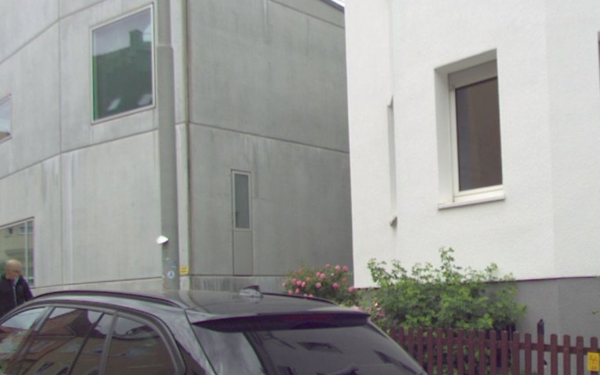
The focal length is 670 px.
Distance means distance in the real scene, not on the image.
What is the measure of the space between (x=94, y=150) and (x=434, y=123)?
9.61 m

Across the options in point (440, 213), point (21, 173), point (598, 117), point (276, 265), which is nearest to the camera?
point (598, 117)

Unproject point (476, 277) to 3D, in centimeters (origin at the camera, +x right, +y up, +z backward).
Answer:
(192, -94, -710)

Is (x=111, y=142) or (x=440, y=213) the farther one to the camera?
(x=111, y=142)

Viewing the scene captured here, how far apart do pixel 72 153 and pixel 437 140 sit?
1041 centimetres

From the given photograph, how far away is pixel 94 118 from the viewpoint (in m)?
15.6

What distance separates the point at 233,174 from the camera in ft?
46.6

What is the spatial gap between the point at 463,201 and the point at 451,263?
30.2 inches

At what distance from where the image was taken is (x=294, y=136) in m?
15.4

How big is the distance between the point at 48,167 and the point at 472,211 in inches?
476

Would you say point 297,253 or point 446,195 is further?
point 297,253

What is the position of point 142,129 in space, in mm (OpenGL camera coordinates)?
(-3137, 1114, -14466)

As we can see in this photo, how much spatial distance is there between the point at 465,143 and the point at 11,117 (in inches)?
558

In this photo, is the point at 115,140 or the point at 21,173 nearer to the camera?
the point at 115,140

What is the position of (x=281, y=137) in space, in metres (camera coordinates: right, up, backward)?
(-0.36, 1.04, -15.15)

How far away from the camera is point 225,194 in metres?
14.0

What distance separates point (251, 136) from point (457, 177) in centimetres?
743

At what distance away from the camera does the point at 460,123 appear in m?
7.90

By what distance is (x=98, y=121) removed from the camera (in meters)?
15.5

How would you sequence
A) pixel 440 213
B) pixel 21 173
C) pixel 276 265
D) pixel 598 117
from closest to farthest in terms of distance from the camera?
pixel 598 117 → pixel 440 213 → pixel 276 265 → pixel 21 173

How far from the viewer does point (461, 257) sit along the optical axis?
23.9ft

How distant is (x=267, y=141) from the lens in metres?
14.9

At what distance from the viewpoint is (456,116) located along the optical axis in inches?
313
